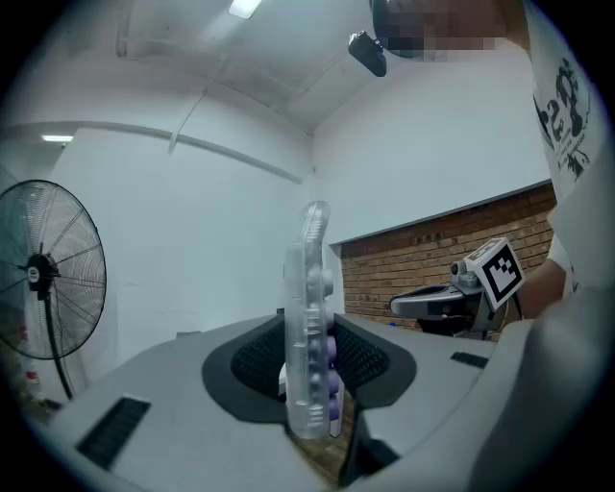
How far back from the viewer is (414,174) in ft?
3.000

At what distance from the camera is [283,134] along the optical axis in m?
1.496

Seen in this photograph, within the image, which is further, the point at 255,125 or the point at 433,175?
the point at 255,125

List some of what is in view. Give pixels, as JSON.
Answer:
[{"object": "slim calculator", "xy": [310, 316]}]

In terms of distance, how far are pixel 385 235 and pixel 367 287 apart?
0.496 meters

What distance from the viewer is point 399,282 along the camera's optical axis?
1051mm

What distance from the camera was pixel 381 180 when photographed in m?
1.112

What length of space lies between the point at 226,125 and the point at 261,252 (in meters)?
1.269

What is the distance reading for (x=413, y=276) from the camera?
0.973 metres

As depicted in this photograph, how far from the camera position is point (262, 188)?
49.74 inches

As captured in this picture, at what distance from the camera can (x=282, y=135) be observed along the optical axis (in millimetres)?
1469

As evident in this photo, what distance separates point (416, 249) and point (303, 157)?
1.585 meters

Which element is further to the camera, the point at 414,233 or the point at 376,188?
the point at 376,188

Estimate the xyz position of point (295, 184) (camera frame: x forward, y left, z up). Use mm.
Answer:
(1540, 145, 687)

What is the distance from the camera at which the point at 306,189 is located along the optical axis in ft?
5.104

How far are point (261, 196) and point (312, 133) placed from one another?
147.1cm

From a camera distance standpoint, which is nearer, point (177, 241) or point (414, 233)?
point (177, 241)

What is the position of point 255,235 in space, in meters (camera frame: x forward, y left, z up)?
(1.138, 0.434, 0.078)
